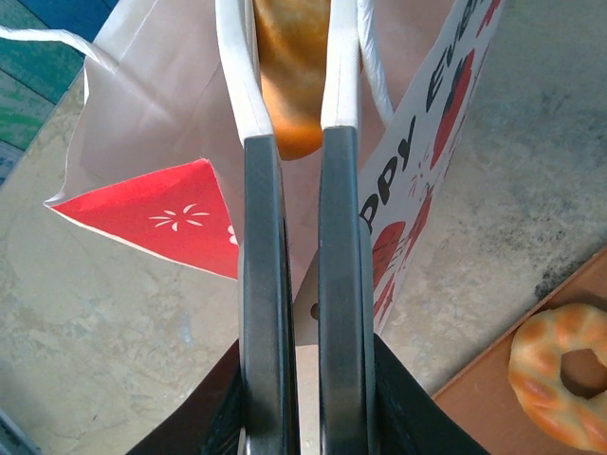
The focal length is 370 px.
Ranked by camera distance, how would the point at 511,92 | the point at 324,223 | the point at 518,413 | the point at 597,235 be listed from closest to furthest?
the point at 324,223
the point at 518,413
the point at 597,235
the point at 511,92

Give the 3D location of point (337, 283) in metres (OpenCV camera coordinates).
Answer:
(0.006, 0.011, 0.070)

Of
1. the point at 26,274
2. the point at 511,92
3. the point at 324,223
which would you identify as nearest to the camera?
the point at 324,223

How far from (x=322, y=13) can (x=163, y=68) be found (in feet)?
0.224

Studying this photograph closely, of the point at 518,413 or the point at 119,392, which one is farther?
the point at 119,392

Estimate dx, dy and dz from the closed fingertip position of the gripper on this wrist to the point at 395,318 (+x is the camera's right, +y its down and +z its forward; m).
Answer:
(0.081, 0.051, 0.239)

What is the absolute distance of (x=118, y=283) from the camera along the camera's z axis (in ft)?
1.320

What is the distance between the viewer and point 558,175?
1.091 ft

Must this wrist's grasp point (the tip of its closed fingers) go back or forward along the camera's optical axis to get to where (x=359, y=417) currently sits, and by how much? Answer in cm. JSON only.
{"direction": "back", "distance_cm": 3.8}

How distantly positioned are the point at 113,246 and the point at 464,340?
1.221 feet

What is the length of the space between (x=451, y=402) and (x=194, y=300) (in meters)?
0.255

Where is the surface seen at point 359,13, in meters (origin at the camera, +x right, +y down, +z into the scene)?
(0.013, -0.048, 0.083)

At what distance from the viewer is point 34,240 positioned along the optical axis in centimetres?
44.0

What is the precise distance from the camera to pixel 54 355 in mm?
398

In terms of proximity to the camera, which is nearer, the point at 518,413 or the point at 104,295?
the point at 518,413

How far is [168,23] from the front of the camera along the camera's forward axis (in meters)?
0.143

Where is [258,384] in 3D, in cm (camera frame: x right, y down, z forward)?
(-0.8, 2.8, 6.6)

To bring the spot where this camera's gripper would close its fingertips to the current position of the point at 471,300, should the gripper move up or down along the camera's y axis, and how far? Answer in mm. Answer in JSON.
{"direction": "down", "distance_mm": 33}

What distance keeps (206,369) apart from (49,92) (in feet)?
1.504

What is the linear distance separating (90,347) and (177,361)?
10.5 centimetres

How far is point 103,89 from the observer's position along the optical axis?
0.421 feet

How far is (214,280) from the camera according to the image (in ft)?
1.243

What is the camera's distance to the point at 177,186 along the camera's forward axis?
0.390ft

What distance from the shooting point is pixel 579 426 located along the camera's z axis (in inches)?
10.38

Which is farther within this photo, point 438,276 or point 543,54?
point 543,54

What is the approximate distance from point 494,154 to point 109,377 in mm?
443

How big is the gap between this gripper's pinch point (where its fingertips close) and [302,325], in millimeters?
10
